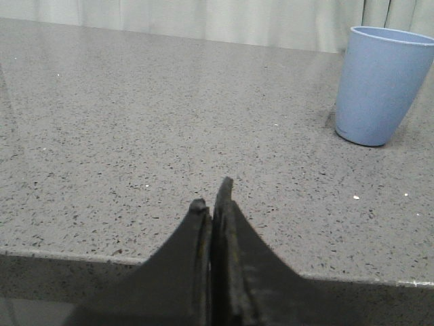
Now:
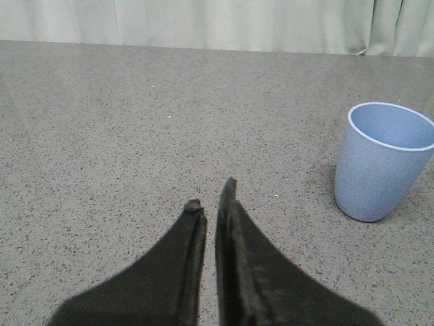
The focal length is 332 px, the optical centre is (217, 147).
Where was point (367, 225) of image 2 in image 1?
[370, 149]
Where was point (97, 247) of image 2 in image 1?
[89, 143]
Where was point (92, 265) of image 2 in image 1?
[82, 153]
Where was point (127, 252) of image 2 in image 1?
[121, 148]
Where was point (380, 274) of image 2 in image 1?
[386, 178]
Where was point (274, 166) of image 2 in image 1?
[273, 108]
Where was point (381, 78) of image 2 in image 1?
hidden
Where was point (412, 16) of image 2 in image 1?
[399, 18]
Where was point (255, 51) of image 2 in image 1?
[252, 45]
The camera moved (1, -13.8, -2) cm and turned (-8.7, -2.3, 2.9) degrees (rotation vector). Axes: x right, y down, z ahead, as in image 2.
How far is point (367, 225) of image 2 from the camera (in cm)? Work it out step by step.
In image 1: (370, 149)
Lens distortion: small
Corrected for the turn = (370, 149) rotated by (8.7, 2.3, -2.9) degrees = (387, 89)
Shift in y = 89 - 225 = -136 px
Pixels from centre = 89 - 147 = -58 px
Depth = (focal length * move down - pixels from centre * move ahead) / shift = (332 * (-13.8) - (-58) * (-2)) / (-136) = (-4581.6 - 116) / (-136) = -4697.6 / (-136) = 34.5 cm
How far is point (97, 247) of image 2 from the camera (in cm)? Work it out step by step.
In image 1: (89, 143)
Lens distortion: small
Corrected for the turn = (89, 143) rotated by (8.7, 2.3, -2.9) degrees = (101, 99)
Shift in y = 99 - 247 = -148 px
Pixels from centre = 99 - 147 = -48 px
Depth = (focal length * move down - pixels from centre * move ahead) / shift = (332 * (-13.8) - (-48) * (-2)) / (-148) = (-4581.6 - 96) / (-148) = -4677.6 / (-148) = 31.6 cm
